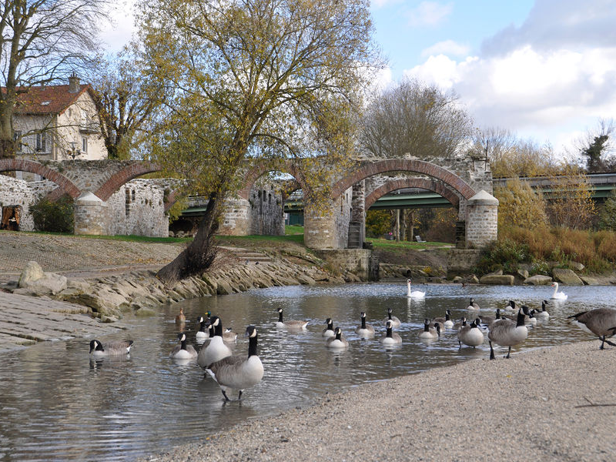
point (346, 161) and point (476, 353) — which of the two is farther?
point (346, 161)

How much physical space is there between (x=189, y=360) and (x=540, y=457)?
596 cm

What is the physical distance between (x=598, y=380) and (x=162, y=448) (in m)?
4.29

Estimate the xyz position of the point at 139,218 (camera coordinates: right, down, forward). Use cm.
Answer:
(-1057, -80, 3891)

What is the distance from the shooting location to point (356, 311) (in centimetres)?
1660

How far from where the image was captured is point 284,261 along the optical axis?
1165 inches

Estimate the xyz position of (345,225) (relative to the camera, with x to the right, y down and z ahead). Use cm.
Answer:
(235, -36, 3868)

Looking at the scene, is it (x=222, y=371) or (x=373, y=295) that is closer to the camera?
(x=222, y=371)

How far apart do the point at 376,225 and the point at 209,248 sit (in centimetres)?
3573

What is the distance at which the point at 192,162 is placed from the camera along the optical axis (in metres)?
17.0

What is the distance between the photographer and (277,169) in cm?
1841

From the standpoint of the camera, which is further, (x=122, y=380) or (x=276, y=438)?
(x=122, y=380)

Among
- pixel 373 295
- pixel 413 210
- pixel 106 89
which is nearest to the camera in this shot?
pixel 373 295

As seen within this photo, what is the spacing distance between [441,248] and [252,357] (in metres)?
38.8

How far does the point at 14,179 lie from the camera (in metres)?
36.0

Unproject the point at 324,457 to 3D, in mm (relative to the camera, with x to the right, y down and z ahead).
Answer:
(116, 1580, 4292)

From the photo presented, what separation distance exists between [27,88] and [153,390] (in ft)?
80.3

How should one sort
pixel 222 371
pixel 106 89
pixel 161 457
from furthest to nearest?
pixel 106 89
pixel 222 371
pixel 161 457

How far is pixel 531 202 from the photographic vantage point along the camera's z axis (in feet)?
117

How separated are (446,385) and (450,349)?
3.69 m

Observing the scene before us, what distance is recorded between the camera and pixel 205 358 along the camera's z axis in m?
7.79

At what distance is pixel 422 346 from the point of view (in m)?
10.8

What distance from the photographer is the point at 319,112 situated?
17.7 meters
